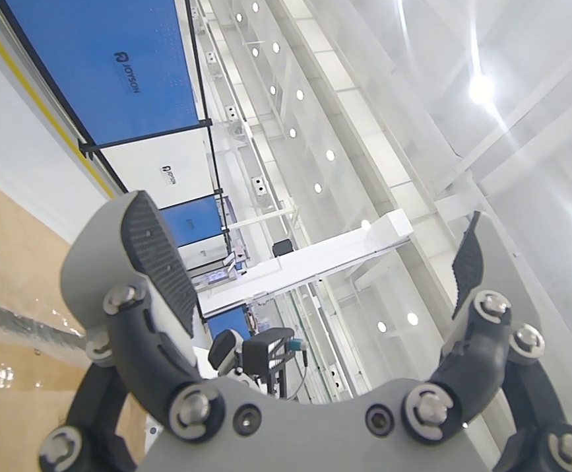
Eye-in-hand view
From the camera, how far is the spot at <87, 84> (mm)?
about 2335 mm
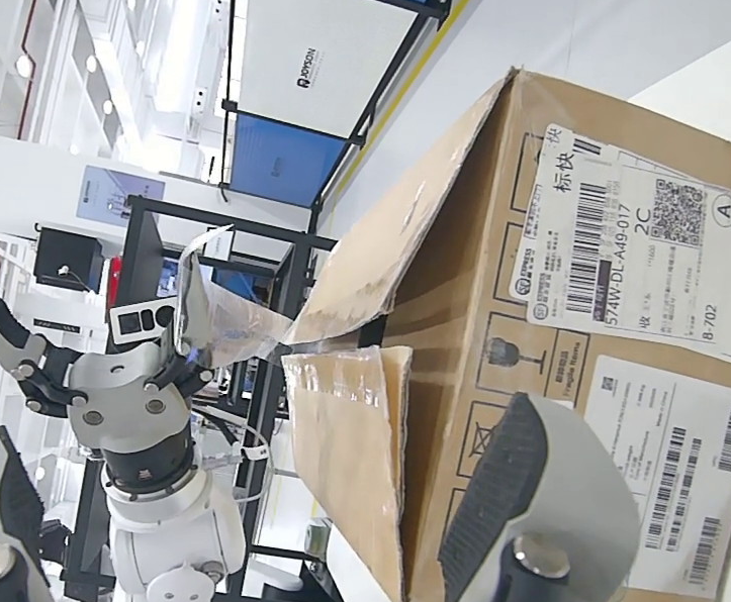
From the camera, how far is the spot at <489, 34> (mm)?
about 2244 mm
